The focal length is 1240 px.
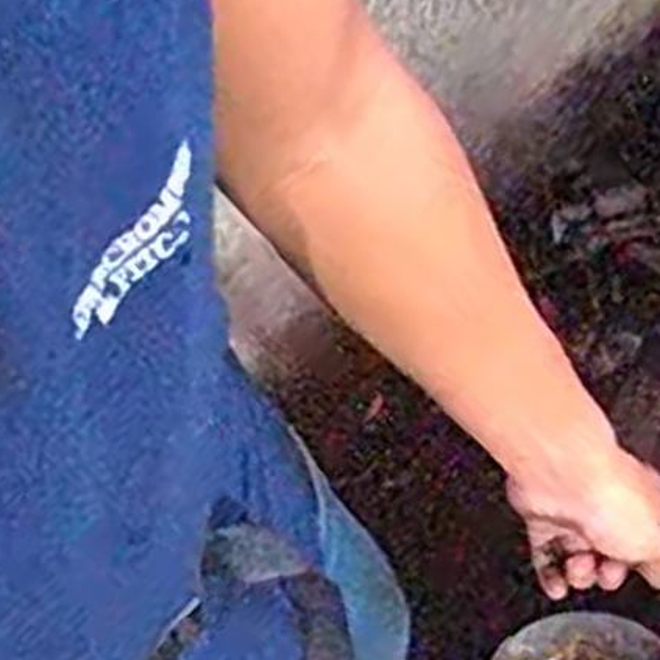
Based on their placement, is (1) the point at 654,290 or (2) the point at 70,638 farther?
(1) the point at 654,290

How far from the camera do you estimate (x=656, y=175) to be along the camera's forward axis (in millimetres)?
1572

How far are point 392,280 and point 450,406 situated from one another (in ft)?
0.302

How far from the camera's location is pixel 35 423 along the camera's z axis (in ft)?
0.974

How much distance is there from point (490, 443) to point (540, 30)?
35.88 inches

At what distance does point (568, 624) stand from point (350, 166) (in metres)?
0.373

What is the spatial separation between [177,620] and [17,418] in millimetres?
159

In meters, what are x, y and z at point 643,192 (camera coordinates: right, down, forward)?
(0.389, -0.169, 1.560)

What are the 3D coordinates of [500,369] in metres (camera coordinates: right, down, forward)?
(0.075, 0.017, 0.553)

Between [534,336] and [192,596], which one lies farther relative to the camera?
[534,336]

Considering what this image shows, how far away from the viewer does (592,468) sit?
58.9 cm

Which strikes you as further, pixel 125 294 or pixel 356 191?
pixel 356 191

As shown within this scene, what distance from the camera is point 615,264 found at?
154.7cm

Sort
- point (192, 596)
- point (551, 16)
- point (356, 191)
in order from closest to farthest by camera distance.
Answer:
1. point (192, 596)
2. point (356, 191)
3. point (551, 16)

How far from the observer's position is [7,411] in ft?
0.948

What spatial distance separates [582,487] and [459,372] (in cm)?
9.3

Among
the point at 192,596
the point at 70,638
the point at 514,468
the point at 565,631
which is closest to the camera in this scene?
the point at 70,638

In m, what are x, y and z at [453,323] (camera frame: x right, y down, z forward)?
(0.053, -0.002, 0.532)

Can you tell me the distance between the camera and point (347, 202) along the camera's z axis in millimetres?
477

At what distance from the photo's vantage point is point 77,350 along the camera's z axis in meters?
0.294

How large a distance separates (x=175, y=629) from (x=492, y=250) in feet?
0.670

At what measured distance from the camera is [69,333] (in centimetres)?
28.9

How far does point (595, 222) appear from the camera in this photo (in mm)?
1550
